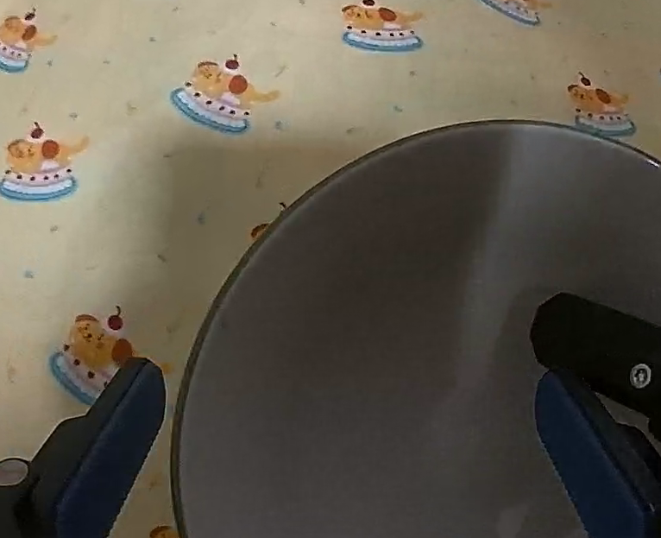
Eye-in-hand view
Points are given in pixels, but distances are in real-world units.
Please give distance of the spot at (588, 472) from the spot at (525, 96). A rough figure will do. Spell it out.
one hundred ninety-two millimetres
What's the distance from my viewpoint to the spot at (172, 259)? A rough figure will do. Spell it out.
one hundred eighty-nine millimetres
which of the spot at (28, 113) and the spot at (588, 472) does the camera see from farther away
the spot at (28, 113)
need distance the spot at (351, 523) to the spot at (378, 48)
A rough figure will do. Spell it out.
one hundred ninety-five millimetres
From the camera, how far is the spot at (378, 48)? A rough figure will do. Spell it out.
two hundred twenty-four millimetres
